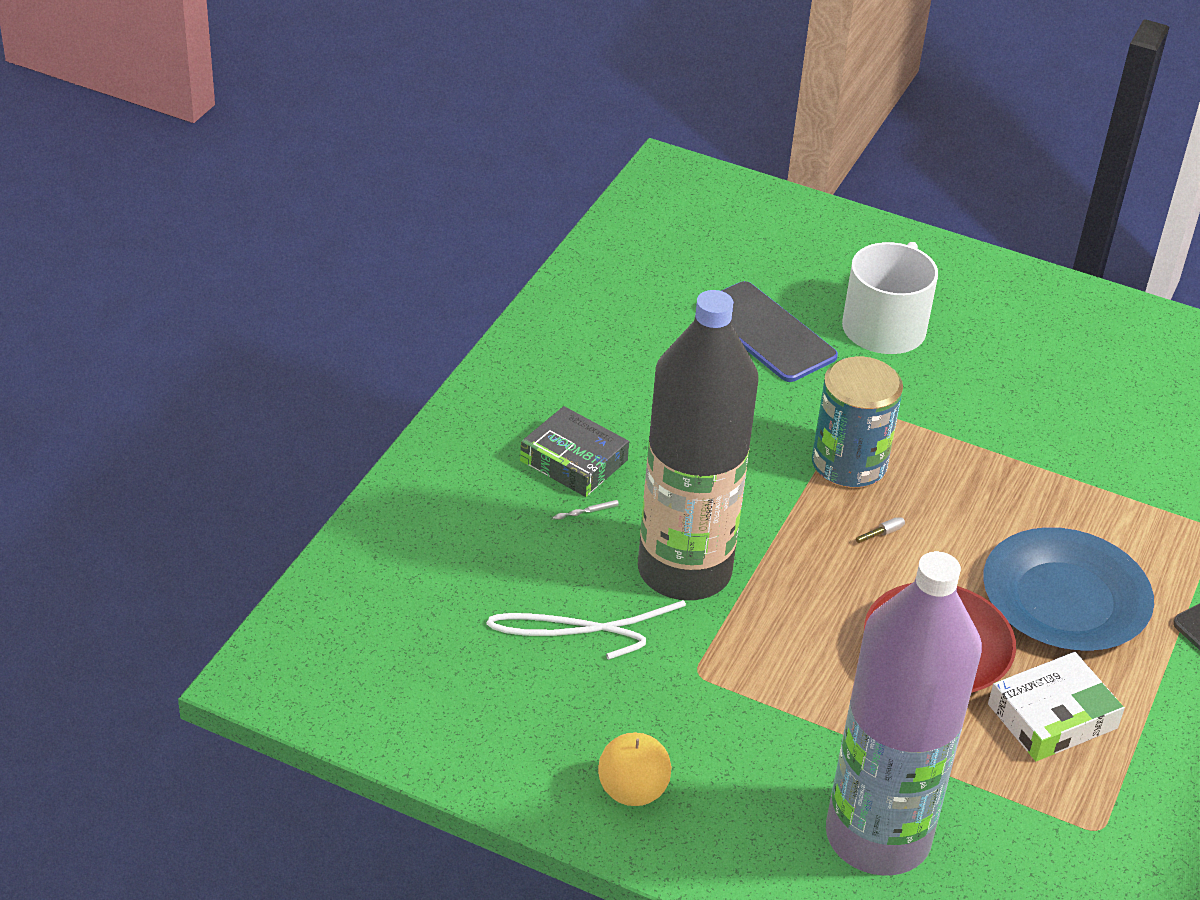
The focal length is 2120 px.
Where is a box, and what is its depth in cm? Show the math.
Pixel: (574, 451)
Endpoints: (536, 429), (613, 472)
Size in the image = √((613 - 536)² + (472 - 429)²) = 88 px
Real size ≈ 8.6 cm
Depth = focal length × real size / size in the image = 2120 × 8.6 / 88 = 207.2 cm
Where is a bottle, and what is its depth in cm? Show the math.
Pixel: (904, 723)
Endpoints: (851, 699), (961, 726)
Size in the image = √((961 - 851)² + (726 - 699)²) = 113 px
Real size ≈ 8.5 cm
Depth = focal length × real size / size in the image = 2120 × 8.5 / 113 = 159.5 cm
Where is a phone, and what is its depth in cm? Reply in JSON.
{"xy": [776, 335], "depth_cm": 220.2}
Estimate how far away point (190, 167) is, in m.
3.43
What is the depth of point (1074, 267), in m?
3.25
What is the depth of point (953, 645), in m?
1.55
